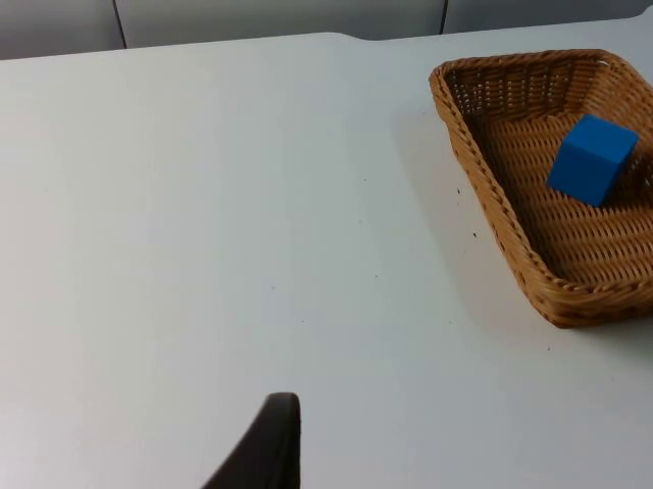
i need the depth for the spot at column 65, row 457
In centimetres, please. 40.8 cm
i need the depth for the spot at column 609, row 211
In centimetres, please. 54.9 cm
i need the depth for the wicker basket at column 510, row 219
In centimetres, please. 46.6 cm
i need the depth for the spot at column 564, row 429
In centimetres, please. 42.6 cm
